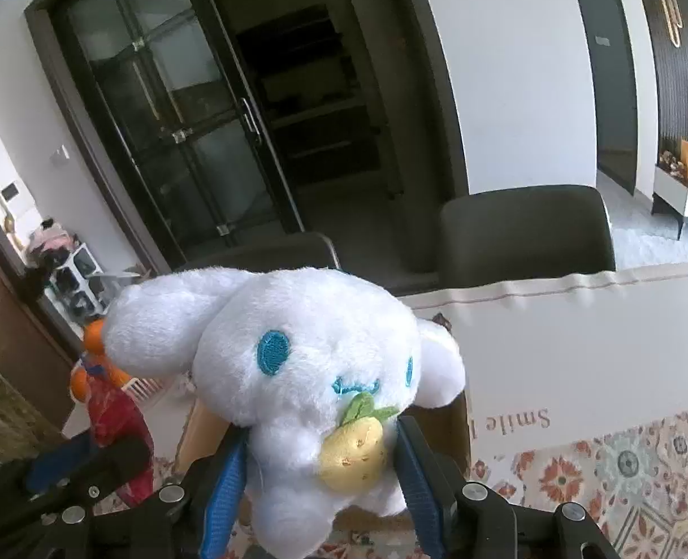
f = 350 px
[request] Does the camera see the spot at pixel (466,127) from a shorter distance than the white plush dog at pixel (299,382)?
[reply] No
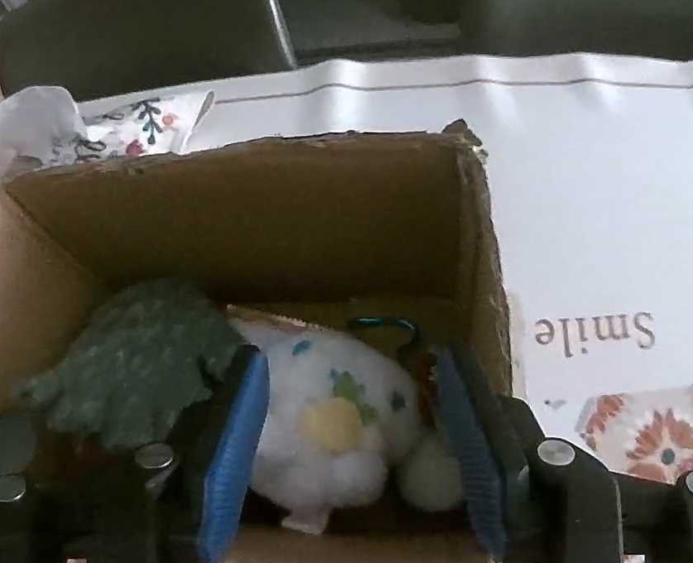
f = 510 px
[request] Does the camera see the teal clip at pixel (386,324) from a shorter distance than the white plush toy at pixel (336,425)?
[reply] No
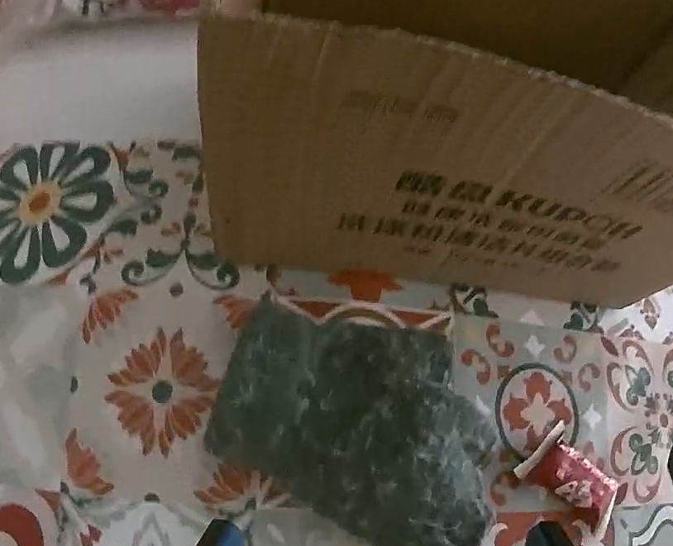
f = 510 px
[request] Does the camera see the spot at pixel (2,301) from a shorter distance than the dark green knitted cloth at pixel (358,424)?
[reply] No
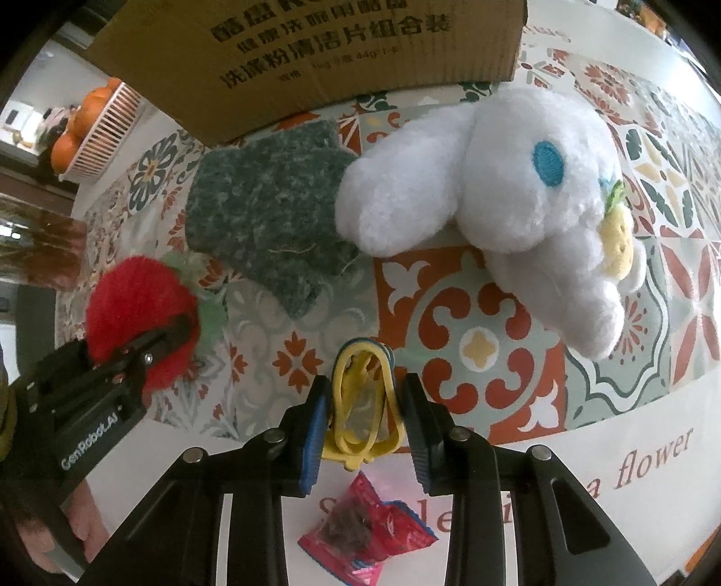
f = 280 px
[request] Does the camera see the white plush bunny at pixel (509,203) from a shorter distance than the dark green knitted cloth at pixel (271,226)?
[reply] Yes
